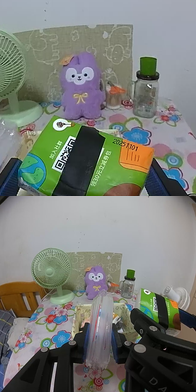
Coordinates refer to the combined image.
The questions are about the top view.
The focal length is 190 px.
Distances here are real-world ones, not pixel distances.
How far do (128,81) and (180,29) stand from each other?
0.28 meters

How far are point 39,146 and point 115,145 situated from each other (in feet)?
0.15

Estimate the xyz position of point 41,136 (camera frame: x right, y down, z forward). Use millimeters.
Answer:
(-35, 25, 112)

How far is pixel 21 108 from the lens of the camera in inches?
24.59

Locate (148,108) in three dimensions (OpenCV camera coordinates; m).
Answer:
(0.157, 0.032, 0.566)

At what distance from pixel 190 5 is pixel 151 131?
479 millimetres

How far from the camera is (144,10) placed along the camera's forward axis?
579mm

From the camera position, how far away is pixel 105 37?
0.62 m

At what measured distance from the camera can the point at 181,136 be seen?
485 millimetres

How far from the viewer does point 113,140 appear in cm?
10.9

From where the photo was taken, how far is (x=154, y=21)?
59.5 centimetres

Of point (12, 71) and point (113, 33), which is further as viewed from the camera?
point (113, 33)

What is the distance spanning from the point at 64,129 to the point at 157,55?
60.9 centimetres

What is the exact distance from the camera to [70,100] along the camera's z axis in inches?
22.52

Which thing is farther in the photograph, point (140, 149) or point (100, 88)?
point (100, 88)

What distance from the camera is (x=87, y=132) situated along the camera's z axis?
114 mm

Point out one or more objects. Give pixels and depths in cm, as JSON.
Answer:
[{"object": "green tissue pack", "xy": [87, 167], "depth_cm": 9.7}, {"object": "purple plush", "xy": [81, 89], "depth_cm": 57.1}]

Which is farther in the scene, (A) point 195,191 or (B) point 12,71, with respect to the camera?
(B) point 12,71
